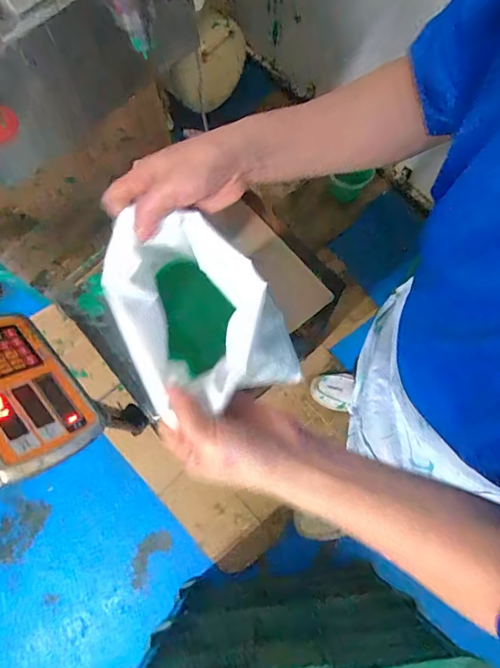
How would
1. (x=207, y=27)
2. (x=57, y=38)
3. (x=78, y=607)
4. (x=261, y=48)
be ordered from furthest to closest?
(x=261, y=48) → (x=207, y=27) → (x=78, y=607) → (x=57, y=38)

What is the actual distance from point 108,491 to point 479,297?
1.204 m

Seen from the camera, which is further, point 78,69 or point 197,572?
point 197,572

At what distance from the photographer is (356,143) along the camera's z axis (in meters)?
0.385

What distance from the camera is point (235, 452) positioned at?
30.6 centimetres

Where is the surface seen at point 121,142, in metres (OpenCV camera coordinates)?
(-0.266, -0.396, 0.897)

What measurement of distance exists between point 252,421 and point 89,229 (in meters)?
0.832

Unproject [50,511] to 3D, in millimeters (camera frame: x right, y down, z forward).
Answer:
(-544, 483, 1175)

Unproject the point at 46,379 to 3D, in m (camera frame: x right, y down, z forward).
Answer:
(-0.284, 0.064, 0.603)

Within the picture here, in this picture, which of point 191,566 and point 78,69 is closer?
point 78,69

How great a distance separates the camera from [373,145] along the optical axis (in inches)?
15.34

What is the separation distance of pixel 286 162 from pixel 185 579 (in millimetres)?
1112

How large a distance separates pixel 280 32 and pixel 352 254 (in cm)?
72.1

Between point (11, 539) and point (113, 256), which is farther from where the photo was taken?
point (11, 539)

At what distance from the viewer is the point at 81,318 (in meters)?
0.738

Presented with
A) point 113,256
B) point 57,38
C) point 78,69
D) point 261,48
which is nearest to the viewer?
point 113,256

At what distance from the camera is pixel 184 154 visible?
335 millimetres

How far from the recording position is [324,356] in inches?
48.96

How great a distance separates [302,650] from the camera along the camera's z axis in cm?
60.7

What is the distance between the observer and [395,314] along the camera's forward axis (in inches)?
22.34

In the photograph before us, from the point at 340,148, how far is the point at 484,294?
198 mm

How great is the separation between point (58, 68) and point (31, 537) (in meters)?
1.113

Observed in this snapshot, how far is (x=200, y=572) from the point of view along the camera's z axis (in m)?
1.125
